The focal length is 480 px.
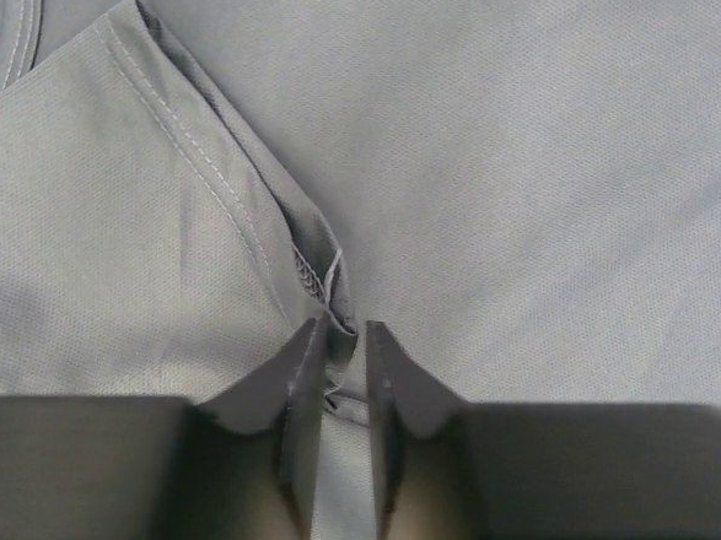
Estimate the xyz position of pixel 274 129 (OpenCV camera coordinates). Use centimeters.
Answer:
(-3.1, -5.0, 17.1)

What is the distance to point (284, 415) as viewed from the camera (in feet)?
0.254

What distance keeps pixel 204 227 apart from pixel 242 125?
39mm

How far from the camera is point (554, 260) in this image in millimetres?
181

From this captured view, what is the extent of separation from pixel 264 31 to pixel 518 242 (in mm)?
119

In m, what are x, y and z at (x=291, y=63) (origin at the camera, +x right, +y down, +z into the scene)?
(-0.024, -0.073, 0.170)

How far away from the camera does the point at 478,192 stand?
0.583ft

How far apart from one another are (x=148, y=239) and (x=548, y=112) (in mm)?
152

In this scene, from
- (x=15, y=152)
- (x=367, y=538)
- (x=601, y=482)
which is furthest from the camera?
(x=15, y=152)

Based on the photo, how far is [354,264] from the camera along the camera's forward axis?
6.99 inches

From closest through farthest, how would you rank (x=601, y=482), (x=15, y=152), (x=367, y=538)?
1. (x=601, y=482)
2. (x=367, y=538)
3. (x=15, y=152)

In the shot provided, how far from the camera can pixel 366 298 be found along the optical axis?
0.587 ft

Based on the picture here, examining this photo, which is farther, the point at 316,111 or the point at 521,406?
the point at 316,111

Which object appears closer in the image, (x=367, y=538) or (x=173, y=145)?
(x=367, y=538)

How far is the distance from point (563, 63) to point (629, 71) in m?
0.025

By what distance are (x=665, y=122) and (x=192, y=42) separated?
0.174m

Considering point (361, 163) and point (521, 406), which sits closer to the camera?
point (521, 406)

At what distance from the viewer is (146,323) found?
0.571 ft

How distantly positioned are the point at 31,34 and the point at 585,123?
0.649 feet

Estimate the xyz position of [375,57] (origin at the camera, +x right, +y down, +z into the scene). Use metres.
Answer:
(0.005, -0.076, 0.171)

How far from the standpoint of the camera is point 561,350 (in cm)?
18.5

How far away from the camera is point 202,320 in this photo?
0.576ft

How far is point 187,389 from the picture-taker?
175 millimetres
